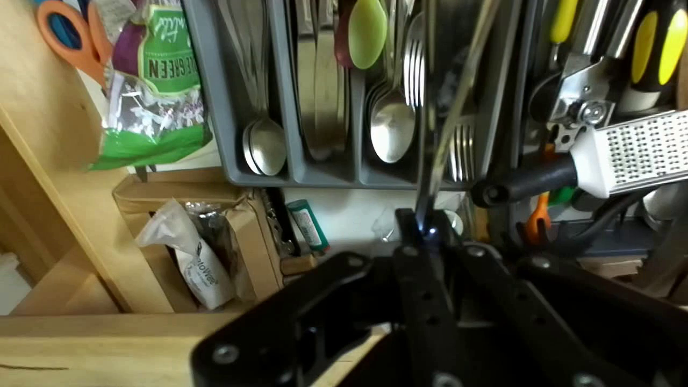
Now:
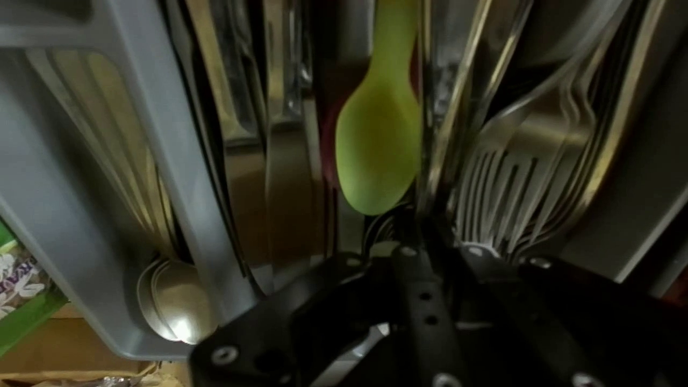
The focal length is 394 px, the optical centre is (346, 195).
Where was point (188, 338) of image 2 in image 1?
[265, 171]
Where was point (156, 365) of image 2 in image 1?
[245, 196]
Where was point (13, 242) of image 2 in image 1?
[199, 85]
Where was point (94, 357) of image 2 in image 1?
[210, 192]
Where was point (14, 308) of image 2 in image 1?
[191, 124]
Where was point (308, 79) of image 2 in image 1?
[336, 5]
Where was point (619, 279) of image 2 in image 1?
[495, 112]
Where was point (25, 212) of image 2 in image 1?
[208, 69]
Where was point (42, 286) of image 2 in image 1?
[202, 120]
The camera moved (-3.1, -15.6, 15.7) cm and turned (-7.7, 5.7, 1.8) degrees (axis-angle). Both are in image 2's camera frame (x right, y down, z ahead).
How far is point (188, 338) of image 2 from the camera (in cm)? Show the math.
Match in image 1: (265, 171)
Lens distortion: small
Without the rotation = (265, 171) rotated by (7.7, -5.7, -1.8) degrees = (220, 119)
Disparity in y = 119 - 338 = -219 px
Pixels from centre = 119 - 195 = -76 px
Depth = (focal length * move down - pixels from centre * move ahead) / disparity = (394 * (-15.6) - (-76) * 15.7) / (-219) = (-6146.4 - (-1193.2)) / (-219) = -4953.2 / (-219) = 22.6 cm
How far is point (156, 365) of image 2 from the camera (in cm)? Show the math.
Match in image 1: (245, 196)
Lens distortion: small
Without the rotation = (245, 196) rotated by (7.7, -5.7, -1.8) degrees = (200, 146)
Disparity in y = 146 - 365 = -219 px
Pixels from centre = 146 - 195 = -49 px
Depth = (focal length * move down - pixels from centre * move ahead) / disparity = (394 * (-15.6) - (-49) * 15.7) / (-219) = (-6146.4 - (-769.3)) / (-219) = -5377.1 / (-219) = 24.6 cm
